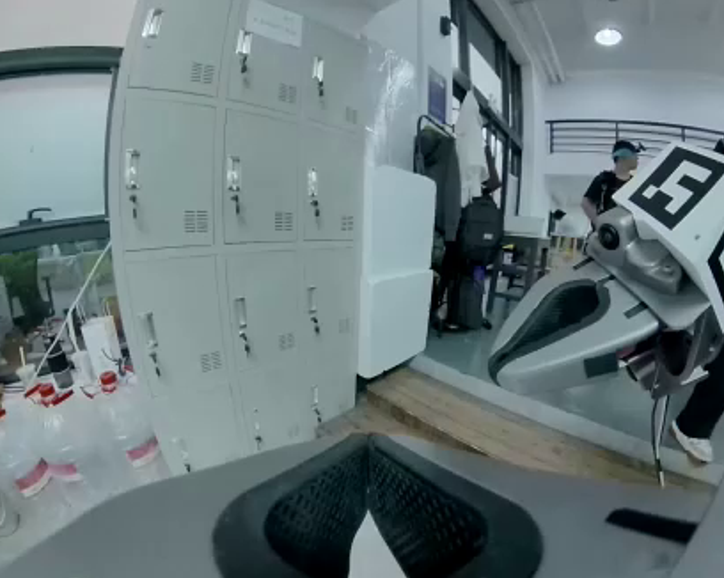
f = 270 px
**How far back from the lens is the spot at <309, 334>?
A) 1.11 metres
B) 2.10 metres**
A) 1.11 metres

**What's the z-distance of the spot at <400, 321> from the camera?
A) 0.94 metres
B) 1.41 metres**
B) 1.41 metres

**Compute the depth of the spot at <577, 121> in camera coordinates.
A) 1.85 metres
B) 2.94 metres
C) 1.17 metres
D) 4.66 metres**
D) 4.66 metres

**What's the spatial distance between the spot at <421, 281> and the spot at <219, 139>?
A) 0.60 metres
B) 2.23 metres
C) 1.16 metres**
C) 1.16 metres

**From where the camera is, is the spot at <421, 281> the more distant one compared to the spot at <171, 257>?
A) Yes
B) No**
A) Yes

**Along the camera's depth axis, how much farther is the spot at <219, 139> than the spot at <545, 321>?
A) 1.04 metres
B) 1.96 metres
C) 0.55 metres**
C) 0.55 metres

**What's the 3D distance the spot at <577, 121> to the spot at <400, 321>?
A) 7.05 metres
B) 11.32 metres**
A) 7.05 metres

